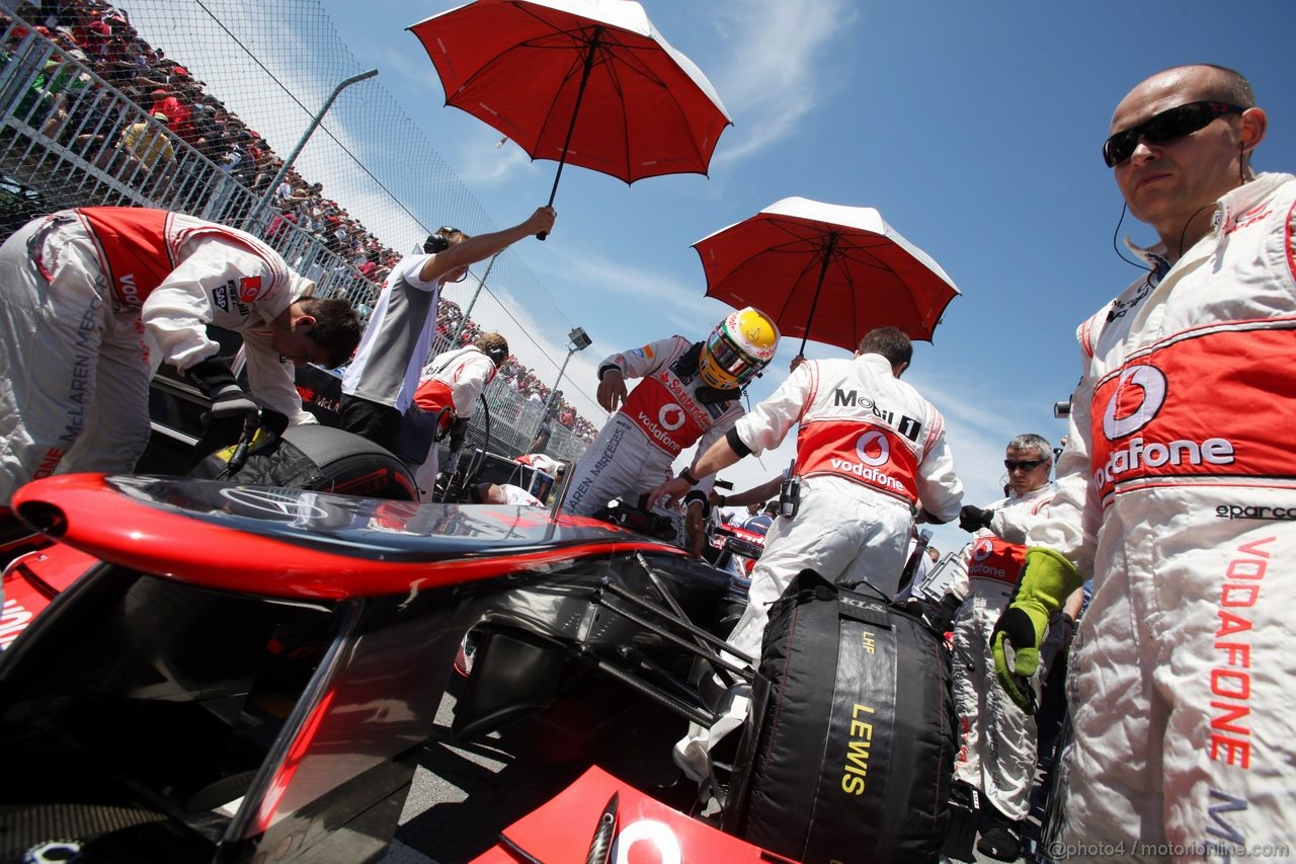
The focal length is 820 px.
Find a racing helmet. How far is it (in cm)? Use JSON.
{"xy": [737, 349], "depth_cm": 269.3}
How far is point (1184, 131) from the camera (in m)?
1.339
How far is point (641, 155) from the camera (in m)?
3.256
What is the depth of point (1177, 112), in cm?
134.3
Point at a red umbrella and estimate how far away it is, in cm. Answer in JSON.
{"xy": [826, 272], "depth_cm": 360.0}
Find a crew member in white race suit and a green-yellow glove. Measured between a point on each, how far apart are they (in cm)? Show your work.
Crew member in white race suit: pixel (973, 660), depth ≈ 305.9 cm
Green-yellow glove: pixel (1031, 620), depth ≈ 139.4 cm
Difference in the image plane ≈ 78.0 cm
Depth difference = 305.9 − 139.4 = 166.5 cm
Distance = √(difference in the image plane² + depth difference²) = √(78.0² + 166.5²) = 183.9 cm
